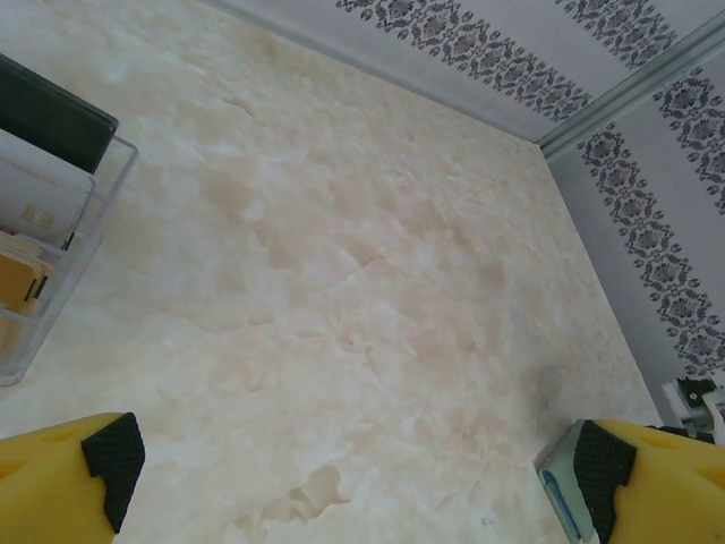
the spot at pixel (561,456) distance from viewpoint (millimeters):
442
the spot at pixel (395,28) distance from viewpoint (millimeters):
526
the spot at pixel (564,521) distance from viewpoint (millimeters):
410
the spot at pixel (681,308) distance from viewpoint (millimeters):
679
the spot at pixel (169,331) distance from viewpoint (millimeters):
268
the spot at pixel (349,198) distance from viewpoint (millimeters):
419
